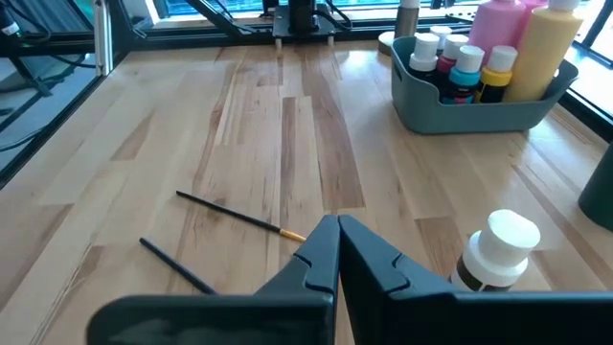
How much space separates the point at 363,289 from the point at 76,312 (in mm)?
275

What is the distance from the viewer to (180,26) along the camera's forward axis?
688 millimetres

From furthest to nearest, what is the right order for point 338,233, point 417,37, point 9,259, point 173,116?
point 173,116 > point 417,37 > point 9,259 > point 338,233

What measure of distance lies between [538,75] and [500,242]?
0.28 meters

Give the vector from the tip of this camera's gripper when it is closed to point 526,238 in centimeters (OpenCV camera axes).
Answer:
(10.7, 1.8, 6.1)

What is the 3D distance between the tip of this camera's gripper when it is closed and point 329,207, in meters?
0.21

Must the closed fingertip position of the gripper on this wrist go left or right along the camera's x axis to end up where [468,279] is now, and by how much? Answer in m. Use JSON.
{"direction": "right", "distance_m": 0.091}

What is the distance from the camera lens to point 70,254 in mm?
282

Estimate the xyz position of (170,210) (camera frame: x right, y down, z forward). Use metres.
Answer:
(-0.148, 0.039, 0.320)

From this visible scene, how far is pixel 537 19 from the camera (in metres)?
0.33

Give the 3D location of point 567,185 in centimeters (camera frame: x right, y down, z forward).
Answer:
(27.7, 1.4, 33.5)

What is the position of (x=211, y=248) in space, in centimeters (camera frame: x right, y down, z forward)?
(-9.4, 7.0, 28.5)

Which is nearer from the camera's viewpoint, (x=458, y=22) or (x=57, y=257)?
(x=57, y=257)

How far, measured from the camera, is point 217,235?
29.7 centimetres

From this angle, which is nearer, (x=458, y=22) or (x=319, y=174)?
(x=319, y=174)

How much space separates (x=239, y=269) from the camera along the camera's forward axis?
0.27m

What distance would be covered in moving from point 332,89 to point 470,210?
28.4 centimetres

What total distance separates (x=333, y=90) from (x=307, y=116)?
8.3cm

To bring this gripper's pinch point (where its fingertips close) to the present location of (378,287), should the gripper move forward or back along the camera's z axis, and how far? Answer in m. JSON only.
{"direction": "back", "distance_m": 0.047}

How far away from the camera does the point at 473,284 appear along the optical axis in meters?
0.20

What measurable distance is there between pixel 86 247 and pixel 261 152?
0.660 ft

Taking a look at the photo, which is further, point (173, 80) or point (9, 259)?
point (173, 80)

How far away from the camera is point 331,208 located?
31.9 centimetres

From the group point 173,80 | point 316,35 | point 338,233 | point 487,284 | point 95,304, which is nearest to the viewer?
point 338,233

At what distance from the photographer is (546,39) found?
330mm

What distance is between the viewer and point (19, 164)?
376 millimetres

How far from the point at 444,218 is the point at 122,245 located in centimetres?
31.0
